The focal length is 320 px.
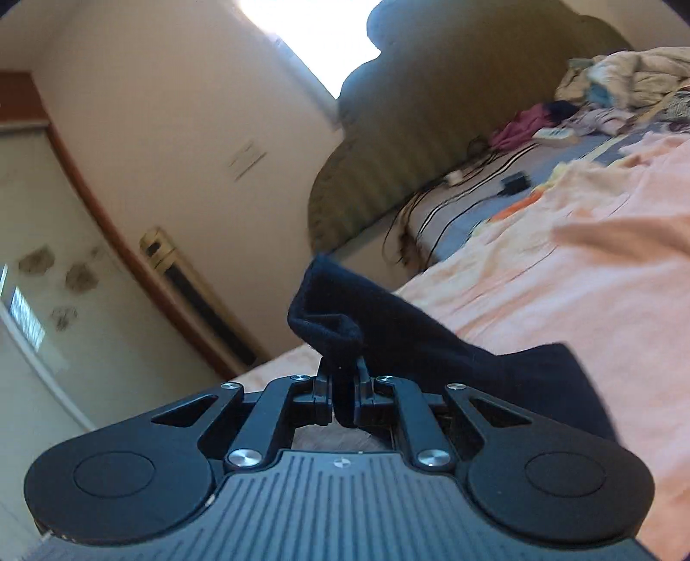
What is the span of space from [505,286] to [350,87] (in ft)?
3.399

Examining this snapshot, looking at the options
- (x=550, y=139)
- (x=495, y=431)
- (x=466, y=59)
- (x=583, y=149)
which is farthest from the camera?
(x=466, y=59)

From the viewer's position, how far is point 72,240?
1076 millimetres

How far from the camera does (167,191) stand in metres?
1.246

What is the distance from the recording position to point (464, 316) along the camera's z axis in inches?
14.17

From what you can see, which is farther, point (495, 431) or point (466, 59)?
point (466, 59)

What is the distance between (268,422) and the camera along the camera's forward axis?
6.9 centimetres

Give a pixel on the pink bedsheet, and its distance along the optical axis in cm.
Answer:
(582,281), 25.5 cm

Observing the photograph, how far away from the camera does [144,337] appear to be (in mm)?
1247

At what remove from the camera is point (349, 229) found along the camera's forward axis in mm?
1234

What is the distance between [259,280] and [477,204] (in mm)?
958

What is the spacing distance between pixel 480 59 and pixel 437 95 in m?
0.265

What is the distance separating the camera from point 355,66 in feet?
3.477

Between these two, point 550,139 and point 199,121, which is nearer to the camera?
point 550,139

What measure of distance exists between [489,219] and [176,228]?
50.13 inches

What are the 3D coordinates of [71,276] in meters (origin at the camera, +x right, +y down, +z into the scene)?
(-1.132, -0.050, 1.001)

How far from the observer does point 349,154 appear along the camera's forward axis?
113.3 cm

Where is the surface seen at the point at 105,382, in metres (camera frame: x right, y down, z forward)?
(-0.875, 0.350, 0.926)

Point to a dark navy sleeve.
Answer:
(431, 345)
